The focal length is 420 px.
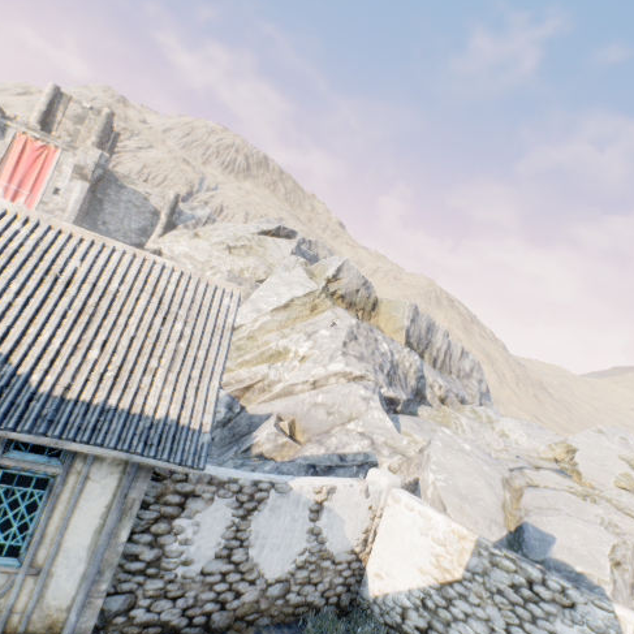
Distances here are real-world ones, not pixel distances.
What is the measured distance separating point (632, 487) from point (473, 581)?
9256 millimetres

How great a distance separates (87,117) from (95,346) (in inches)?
1652

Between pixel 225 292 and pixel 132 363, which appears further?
pixel 225 292

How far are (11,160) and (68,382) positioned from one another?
119ft

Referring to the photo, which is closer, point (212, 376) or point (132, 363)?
point (132, 363)

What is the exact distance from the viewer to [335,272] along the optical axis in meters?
31.4

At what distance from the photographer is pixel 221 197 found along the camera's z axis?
77.4 meters

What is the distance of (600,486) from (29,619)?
16.6 m

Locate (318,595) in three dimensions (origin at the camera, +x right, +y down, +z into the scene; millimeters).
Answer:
(64, 6290, 9939)

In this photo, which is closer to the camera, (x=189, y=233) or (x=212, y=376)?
(x=212, y=376)

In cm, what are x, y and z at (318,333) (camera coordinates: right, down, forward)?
(13, 89, 2294)

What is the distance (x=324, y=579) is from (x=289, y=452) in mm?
6318

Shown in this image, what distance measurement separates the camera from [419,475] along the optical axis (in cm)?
1317

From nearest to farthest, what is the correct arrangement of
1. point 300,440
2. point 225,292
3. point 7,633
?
point 7,633
point 225,292
point 300,440

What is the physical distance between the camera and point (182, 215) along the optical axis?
42.3m

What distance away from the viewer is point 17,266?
7263 mm

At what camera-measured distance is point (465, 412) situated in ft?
81.4

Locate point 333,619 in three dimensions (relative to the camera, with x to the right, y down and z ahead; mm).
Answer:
(414, 6748, 9852)

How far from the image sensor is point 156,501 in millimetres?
7467

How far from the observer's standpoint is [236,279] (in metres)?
33.9

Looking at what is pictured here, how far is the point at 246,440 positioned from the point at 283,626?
8.45 meters

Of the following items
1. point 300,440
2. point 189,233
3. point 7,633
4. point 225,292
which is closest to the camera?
point 7,633

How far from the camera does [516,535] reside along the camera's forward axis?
1103cm
